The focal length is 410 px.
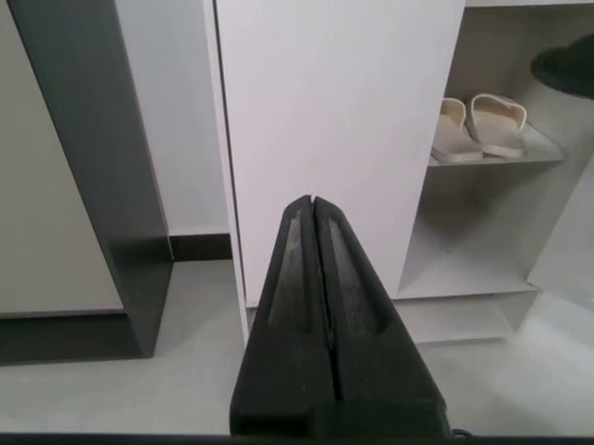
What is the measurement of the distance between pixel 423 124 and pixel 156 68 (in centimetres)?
44.5

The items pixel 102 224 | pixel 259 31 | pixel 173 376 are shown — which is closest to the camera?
pixel 259 31

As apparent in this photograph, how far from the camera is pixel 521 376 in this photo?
29.23 inches

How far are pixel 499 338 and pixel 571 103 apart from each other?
0.430 meters

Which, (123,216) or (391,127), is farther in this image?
(123,216)

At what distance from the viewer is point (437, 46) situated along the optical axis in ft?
1.435

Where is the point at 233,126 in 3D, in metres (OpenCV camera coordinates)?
(-0.073, -0.108, 0.465)

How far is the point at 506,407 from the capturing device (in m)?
0.701

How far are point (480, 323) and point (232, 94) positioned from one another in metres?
0.618

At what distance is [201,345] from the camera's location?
2.524 ft

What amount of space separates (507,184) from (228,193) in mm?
521

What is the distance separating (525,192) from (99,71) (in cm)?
68.2

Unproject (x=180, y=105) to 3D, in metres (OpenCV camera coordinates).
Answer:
(-0.207, -0.204, 0.719)

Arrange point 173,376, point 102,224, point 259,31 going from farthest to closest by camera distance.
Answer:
point 173,376
point 102,224
point 259,31

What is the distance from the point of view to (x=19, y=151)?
1.507 ft

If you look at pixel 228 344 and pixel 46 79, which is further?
pixel 228 344

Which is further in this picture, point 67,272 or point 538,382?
point 538,382

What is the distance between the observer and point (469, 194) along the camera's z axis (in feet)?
2.862

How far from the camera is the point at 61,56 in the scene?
0.447 metres

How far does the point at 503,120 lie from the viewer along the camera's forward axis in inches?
26.07

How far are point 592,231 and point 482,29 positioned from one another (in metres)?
0.358

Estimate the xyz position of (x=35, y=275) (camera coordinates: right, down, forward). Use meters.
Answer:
(-0.379, 0.076, 0.580)

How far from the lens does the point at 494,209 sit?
0.808m
